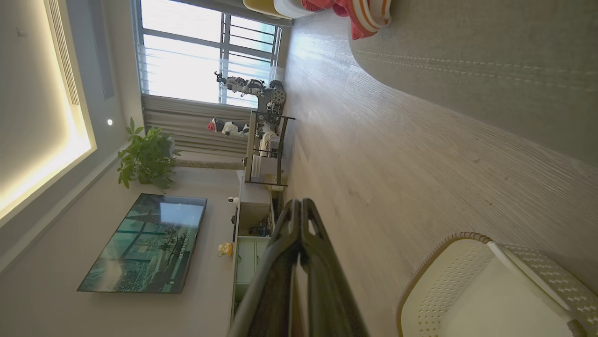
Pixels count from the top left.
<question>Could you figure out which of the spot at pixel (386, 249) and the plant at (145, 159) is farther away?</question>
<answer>I'd go with the plant at (145, 159).</answer>
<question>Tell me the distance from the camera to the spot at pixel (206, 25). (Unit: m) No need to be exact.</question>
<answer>That's 3.4m.</answer>
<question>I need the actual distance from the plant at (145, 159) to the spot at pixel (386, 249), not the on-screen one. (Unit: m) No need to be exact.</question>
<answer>About 3.5m, straight-line.</answer>
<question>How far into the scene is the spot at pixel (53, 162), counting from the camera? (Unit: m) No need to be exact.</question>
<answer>Looks like 2.7m.</answer>
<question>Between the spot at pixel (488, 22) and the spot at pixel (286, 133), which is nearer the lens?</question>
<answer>The spot at pixel (488, 22), it seems.</answer>
